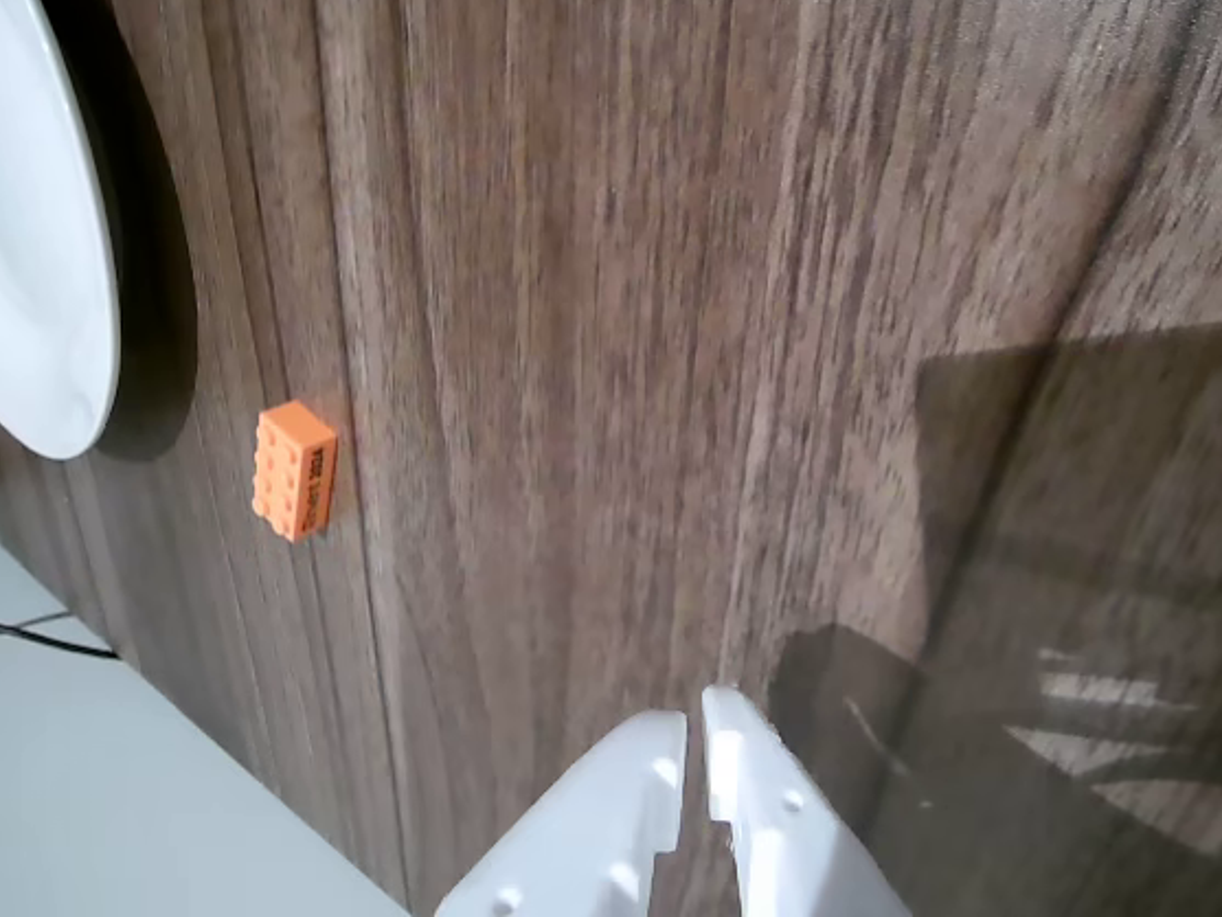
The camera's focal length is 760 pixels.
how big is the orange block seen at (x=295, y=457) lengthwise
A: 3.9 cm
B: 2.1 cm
A
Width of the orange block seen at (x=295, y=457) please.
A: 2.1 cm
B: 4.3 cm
A
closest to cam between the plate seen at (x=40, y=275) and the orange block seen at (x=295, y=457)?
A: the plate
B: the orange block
B
